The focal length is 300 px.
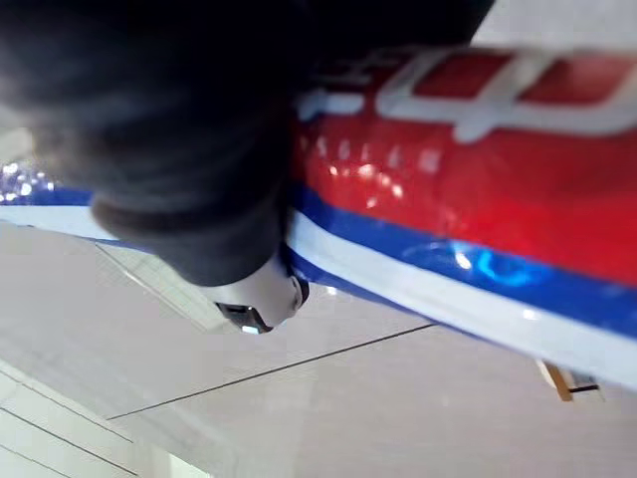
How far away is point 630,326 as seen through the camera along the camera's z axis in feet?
0.144

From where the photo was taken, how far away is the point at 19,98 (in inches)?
1.63

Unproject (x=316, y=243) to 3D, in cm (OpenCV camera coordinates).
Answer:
(0.2, -0.2, 7.4)

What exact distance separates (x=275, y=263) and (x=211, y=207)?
24mm

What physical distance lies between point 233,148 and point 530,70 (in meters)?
0.052

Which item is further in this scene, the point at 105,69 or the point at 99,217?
the point at 99,217

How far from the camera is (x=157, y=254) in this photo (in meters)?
0.071

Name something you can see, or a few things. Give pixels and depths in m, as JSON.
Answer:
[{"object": "tube", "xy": [448, 190], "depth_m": 0.052}]

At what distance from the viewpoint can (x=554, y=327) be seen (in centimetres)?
5.2

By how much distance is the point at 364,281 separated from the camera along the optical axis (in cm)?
7.2

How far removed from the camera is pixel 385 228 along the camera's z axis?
0.063 meters

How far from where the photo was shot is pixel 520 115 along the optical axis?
47 millimetres

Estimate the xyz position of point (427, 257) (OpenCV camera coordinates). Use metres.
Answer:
(0.024, 0.001, 0.060)

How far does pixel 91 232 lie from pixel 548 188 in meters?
0.121

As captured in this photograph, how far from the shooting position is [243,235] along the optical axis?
0.224 ft

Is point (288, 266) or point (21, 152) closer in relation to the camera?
point (288, 266)

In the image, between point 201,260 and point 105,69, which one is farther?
point 201,260
